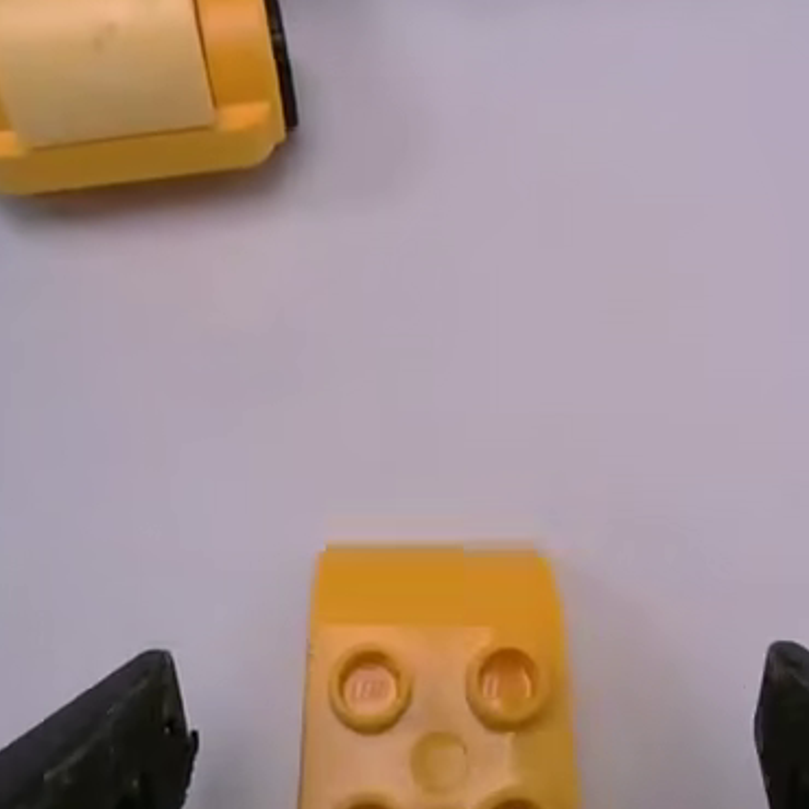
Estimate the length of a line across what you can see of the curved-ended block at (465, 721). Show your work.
Physical size ~ 3.1 cm
Edges: (302, 721), (571, 721)
Size in the image = 571 - 302 = 269 px
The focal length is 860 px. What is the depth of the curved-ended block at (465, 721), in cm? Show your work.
Depth = focal length * physical size / size in the image = 860 * 3.1 / 269 = 9.9 cm
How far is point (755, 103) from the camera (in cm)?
19.1
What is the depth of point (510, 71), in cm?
19.1
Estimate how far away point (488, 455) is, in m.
0.141
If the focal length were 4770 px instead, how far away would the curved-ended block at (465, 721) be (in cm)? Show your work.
Depth = focal length * physical size / size in the image = 4770 * 3.1 / 269 = 55.0 cm
